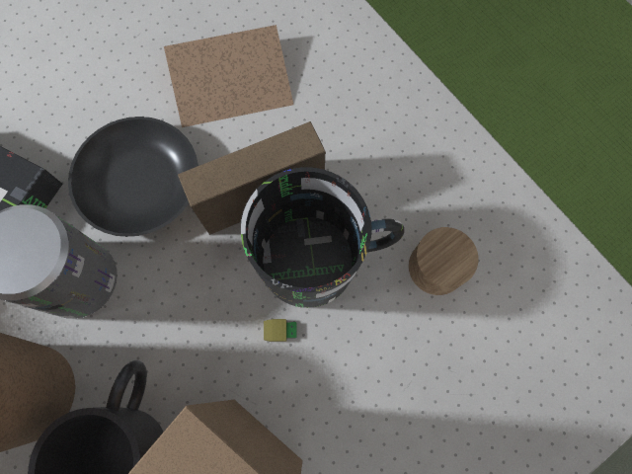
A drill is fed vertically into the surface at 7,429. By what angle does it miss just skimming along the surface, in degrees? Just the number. 3
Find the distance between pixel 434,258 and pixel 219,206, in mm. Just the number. 191
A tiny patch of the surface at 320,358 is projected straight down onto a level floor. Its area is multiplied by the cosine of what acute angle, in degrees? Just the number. 0
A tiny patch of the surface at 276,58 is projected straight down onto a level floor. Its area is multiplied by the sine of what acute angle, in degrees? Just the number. 73
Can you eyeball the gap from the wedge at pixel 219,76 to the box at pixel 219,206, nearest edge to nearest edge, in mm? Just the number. 66
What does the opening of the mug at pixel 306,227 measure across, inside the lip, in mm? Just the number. 92
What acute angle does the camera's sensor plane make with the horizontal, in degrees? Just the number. 16
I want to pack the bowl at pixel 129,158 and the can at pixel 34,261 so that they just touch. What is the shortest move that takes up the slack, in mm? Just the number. 10
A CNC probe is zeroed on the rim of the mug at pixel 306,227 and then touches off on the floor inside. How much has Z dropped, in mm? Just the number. 100
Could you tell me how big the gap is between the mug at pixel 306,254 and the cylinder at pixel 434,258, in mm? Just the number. 18
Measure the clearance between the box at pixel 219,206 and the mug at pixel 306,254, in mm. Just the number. 13
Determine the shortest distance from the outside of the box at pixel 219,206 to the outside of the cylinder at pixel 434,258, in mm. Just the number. 107
